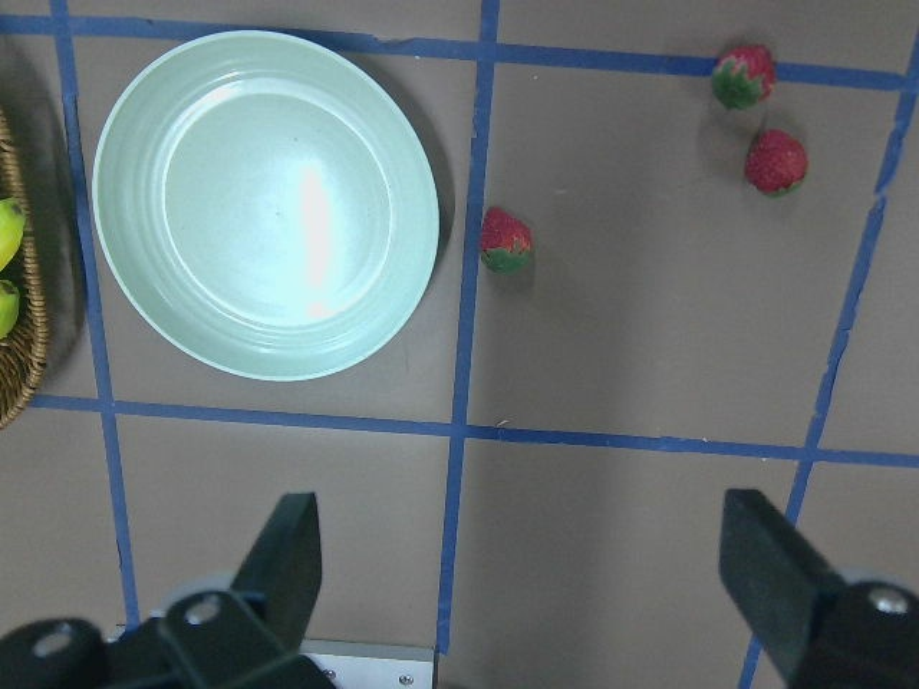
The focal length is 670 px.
Gripper fingertips to the plate at (266, 197), straight line: at most 10 centimeters?
A: Yes B: No
B: No
Which horizontal direction in the frame leads the plate at (266, 197) to the strawberry at (744, 71)?
A: right B: left
A: right
Looking from the plate at (266, 197) in the image, is the strawberry at (744, 71) up or down?
A: down B: up
B: up
